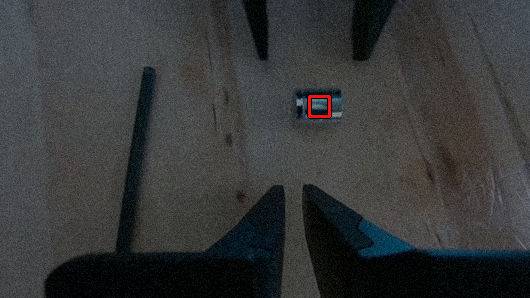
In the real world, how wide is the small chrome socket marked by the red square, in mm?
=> 15 millimeters
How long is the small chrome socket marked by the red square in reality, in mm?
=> 22 millimeters
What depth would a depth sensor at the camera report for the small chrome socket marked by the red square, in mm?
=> 122 millimeters
